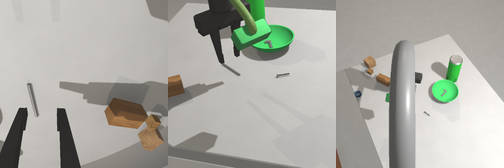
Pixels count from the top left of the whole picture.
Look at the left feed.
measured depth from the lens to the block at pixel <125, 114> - 20.0 cm
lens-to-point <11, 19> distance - 13.0 cm
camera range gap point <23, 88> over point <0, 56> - 3.2 cm
